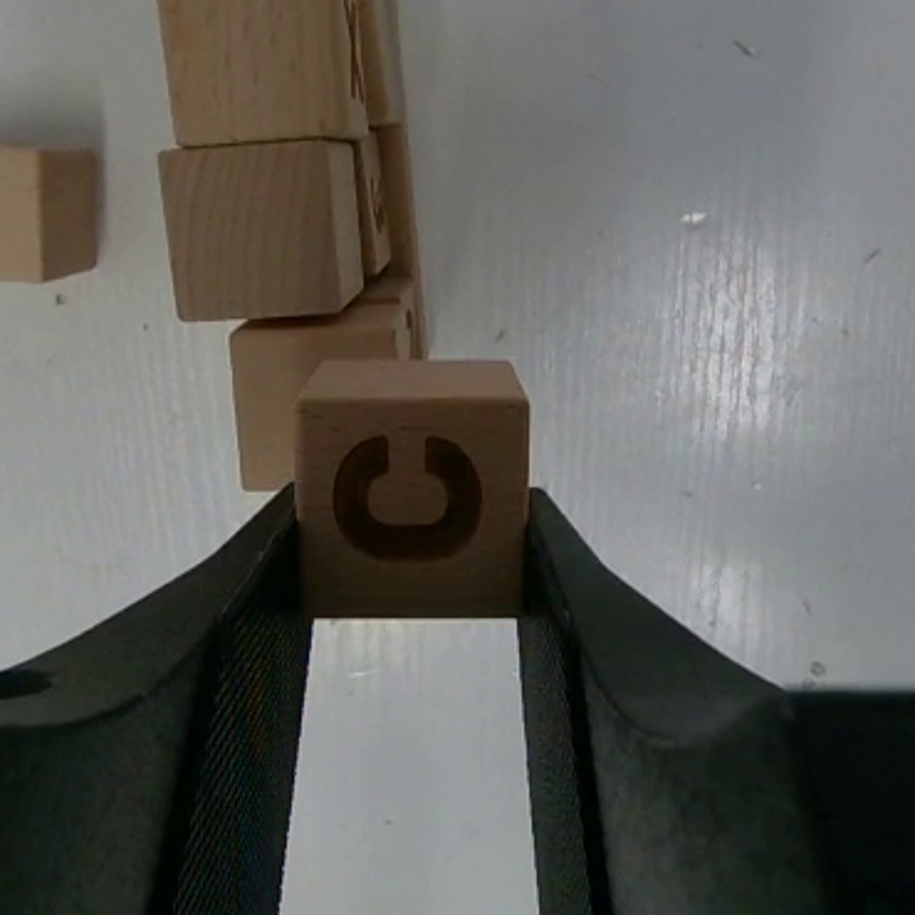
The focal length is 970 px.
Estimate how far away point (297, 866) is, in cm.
28.5
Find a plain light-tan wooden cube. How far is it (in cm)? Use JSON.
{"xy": [6, 213], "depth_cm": 21.1}
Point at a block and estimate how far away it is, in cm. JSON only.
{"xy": [414, 466], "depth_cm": 12.9}
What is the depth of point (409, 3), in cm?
22.5
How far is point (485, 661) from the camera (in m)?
0.27
